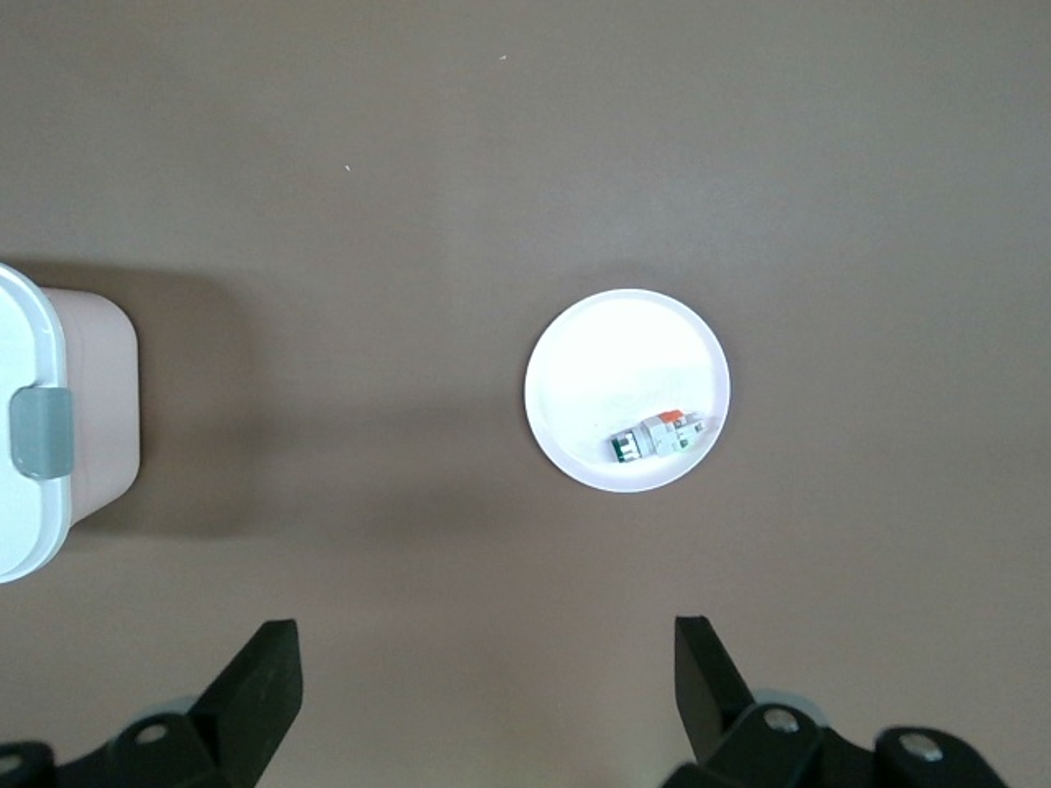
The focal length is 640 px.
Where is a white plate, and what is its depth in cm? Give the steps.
Location: (626, 357)
Opposite edges: (555, 463), (699, 319)
Size in pixels = √((699 − 555)² + (463 − 319)²) = 204 px
True size ≈ 18.4 cm
Depth = focal length × true size / size in pixels = 640 × 18.4 / 204 = 57.7 cm
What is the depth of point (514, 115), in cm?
55.7
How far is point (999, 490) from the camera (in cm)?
59.8
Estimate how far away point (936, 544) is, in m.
0.607
